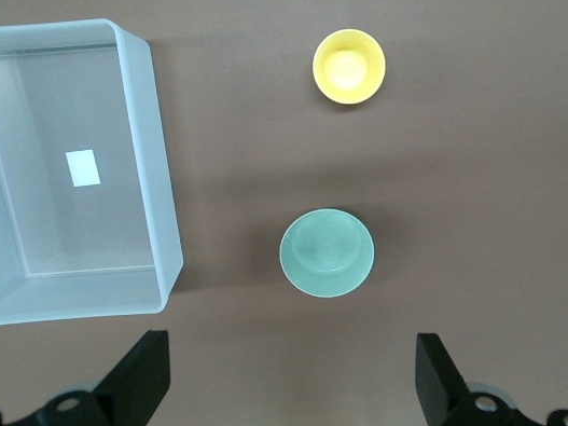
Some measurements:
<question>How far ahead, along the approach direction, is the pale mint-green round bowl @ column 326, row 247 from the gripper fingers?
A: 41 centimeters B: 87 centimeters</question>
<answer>A</answer>
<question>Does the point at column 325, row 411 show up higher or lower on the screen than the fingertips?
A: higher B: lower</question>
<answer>B</answer>
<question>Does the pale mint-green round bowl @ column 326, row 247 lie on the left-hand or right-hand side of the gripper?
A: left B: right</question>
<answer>B</answer>
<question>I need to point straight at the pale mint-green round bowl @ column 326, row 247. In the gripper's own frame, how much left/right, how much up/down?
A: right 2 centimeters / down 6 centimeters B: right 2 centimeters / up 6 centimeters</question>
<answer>A</answer>
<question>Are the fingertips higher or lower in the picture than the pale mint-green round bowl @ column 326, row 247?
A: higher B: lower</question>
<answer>B</answer>
